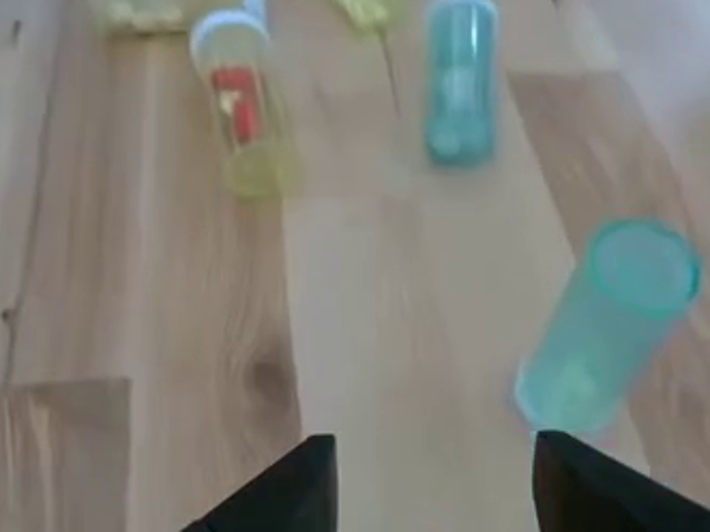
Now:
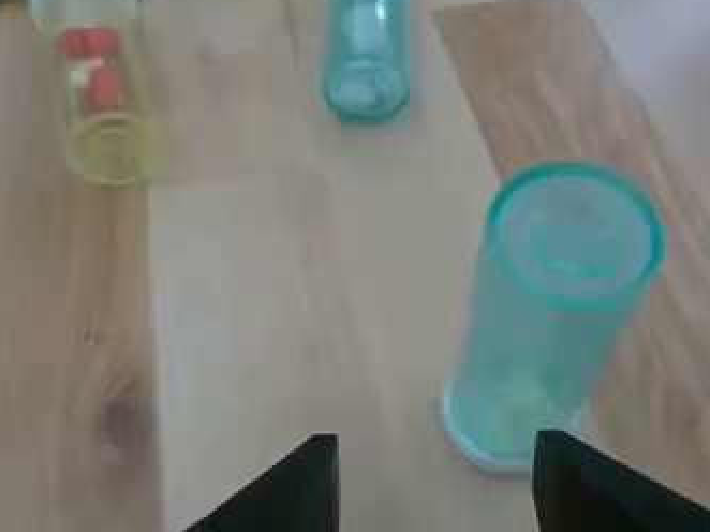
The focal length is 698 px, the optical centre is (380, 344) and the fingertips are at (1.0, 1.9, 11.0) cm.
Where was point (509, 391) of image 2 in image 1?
[571, 381]
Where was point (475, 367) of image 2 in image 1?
[550, 360]
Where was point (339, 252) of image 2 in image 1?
[433, 265]
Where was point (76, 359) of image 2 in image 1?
[229, 328]
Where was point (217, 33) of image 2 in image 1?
[328, 75]
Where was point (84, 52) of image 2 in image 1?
[232, 87]
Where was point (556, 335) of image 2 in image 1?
[622, 336]
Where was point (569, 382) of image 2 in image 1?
[616, 377]
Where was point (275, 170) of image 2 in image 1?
[380, 196]
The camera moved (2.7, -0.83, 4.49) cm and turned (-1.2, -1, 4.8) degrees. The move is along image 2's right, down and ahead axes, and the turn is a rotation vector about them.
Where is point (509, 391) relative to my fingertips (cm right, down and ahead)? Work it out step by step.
Match in image 1: (571, 381)
Lens distortion: small
With the camera's turn undone = (571, 381) rotated by (1.2, 1, -4.8) degrees = (586, 350)
Shift in x = 586 − 509 = 77 px
Pixels from centre = 586 − 380 = 206 px
Depth = (focal length × move right − pixels from centre × move ahead) ÷ shift = (698 × 2.7 − 206 × 4.49) ÷ 77 = (1884.6 − 924.94) ÷ 77 = 959.66 ÷ 77 = 12.5 cm
Right of the camera = (x − centre x) × depth ÷ focal length = (509 − 380) × 12.5 ÷ 698 = 2.3 cm
Down from the camera = (y − centre y) × depth ÷ focal length = (391 − 344) × 12.5 ÷ 698 = 0.8 cm
From the fingertips = (right, down, depth) − fingertips = (2.3, 0.8, 12.5) − (1.0, 1.9, 11.0) = (1.3, -1.1, 1.5) cm
Is that point where the fingertips would close? no
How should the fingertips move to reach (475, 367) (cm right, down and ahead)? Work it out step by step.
Match in image 1: (550, 360)
Lens distortion: small
With the camera's turn undone = (550, 360) rotated by (1.2, 1, -4.8) degrees = (563, 331)
Shift in x = 563 − 475 = 88 px
Pixels from centre = 563 − 380 = 183 px
Depth = (focal length × move right − pixels from centre × move ahead) ÷ shift = (698 × 2.7 − 183 × 4.49) ÷ 88 = (1884.6 − 821.67) ÷ 88 = 1062.93 ÷ 88 = 12.1 cm
Right of the camera = (x − centre x) × depth ÷ focal length = (475 − 380) × 12.1 ÷ 698 = 1.6 cm
Down from the camera = (y − centre y) × depth ÷ focal length = (367 − 344) × 12.1 ÷ 698 = 0.4 cm
From the fingertips = (right, down, depth) − fingertips = (1.6, 0.4, 12.1) − (1.0, 1.9, 11.0) = (0.6, -1.5, 1.1) cm
Is that point where the fingertips would close? maybe
